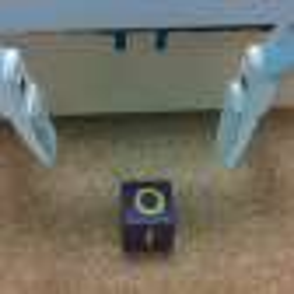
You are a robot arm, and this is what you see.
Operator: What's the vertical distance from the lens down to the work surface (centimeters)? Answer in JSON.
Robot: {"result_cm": 23.4}
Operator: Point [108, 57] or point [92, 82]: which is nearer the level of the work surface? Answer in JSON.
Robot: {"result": "point [92, 82]"}
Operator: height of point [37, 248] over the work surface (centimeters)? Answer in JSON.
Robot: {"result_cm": 0.0}
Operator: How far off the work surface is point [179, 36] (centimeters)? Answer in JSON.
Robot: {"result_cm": 9.0}
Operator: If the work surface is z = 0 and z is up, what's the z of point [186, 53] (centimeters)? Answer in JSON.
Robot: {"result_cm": 7.5}
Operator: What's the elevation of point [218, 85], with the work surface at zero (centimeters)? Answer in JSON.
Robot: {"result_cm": 4.0}
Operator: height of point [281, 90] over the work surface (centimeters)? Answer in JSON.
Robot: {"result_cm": 3.2}
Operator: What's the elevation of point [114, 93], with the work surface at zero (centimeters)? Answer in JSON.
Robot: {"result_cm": 3.6}
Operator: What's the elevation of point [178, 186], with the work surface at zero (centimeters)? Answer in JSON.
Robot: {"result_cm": 0.0}
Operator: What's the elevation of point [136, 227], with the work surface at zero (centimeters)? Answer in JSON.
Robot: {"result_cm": 2.9}
